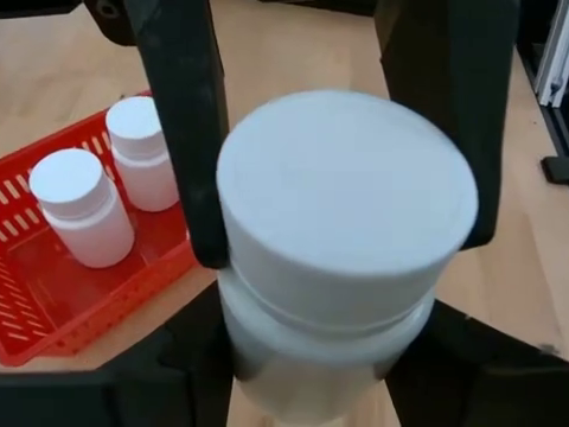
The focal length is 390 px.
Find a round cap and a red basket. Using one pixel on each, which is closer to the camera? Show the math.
Round cap: pixel (68, 178), depth ≈ 19.3 cm
Red basket: pixel (48, 303), depth ≈ 22.7 cm
Compare the depths: 19.3 < 22.7
Answer: round cap
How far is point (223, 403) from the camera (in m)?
0.084
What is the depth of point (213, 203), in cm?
5.7
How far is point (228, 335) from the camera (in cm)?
8.3
